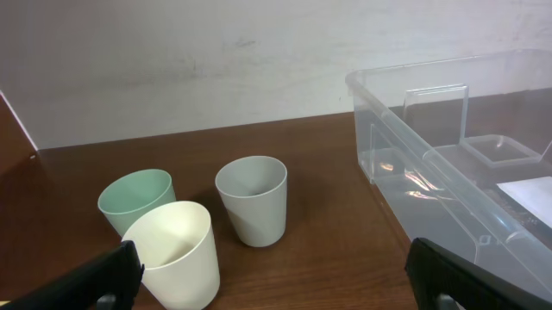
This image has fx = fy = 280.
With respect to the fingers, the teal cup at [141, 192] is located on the left.
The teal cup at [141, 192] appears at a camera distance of 0.337 m.
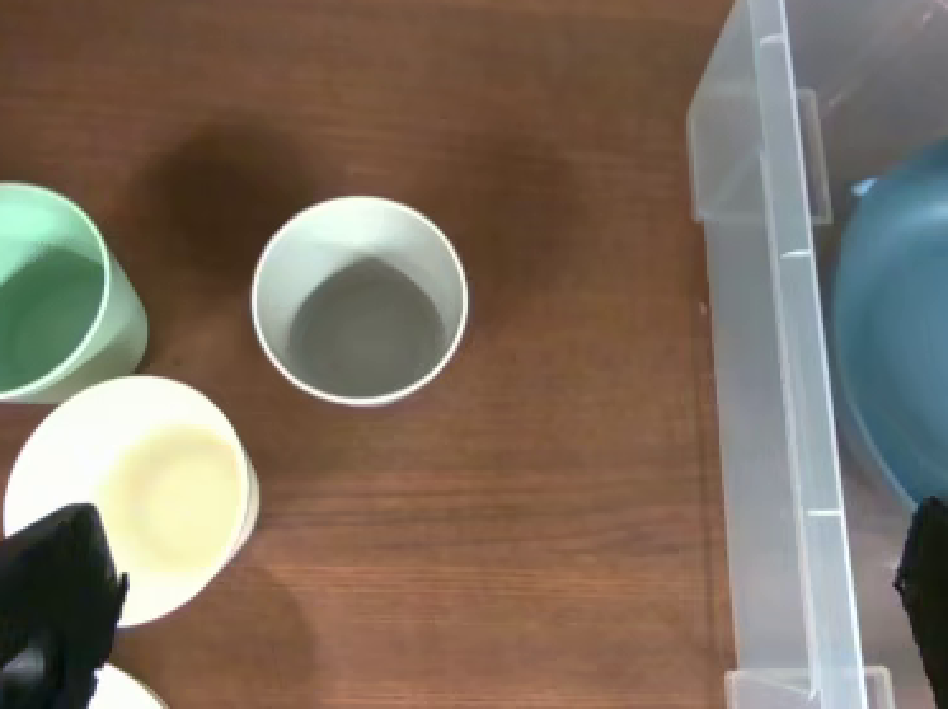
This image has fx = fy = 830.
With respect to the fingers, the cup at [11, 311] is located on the left.
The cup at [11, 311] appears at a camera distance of 0.352 m.
